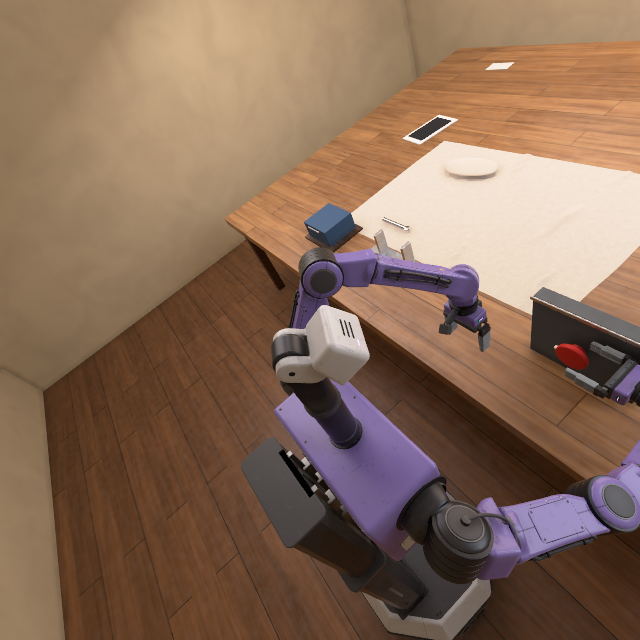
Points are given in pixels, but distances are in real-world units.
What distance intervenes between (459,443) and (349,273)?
1367mm

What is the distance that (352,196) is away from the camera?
7.376ft

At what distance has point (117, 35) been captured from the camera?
254.7cm

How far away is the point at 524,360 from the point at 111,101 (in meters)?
3.080

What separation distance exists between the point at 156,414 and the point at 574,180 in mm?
2791

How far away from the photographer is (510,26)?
2.990 metres

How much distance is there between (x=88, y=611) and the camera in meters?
1.951

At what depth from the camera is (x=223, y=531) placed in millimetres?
1966

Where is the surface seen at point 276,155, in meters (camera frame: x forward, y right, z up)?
(3.554, -0.406, 1.535)

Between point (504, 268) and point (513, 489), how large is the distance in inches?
37.07

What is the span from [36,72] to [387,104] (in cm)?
236.5

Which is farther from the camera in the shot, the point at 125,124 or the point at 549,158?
the point at 125,124

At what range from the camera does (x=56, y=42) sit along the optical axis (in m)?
2.402

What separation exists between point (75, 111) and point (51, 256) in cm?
106.3

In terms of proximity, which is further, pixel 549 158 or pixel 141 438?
pixel 141 438

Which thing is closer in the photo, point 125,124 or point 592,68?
point 592,68

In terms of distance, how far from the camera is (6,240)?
272.1cm

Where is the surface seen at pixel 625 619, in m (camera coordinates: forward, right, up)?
(1.278, 1.025, -1.005)

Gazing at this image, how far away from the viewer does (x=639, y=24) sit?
2.400 metres

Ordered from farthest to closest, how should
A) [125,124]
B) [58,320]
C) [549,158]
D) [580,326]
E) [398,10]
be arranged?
[398,10]
[58,320]
[125,124]
[549,158]
[580,326]

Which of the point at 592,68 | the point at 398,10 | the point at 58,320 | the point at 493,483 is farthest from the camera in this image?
the point at 398,10

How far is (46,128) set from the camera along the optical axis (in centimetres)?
256.3

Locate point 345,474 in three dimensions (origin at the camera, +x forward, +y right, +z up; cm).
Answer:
(69.9, 4.7, -28.4)
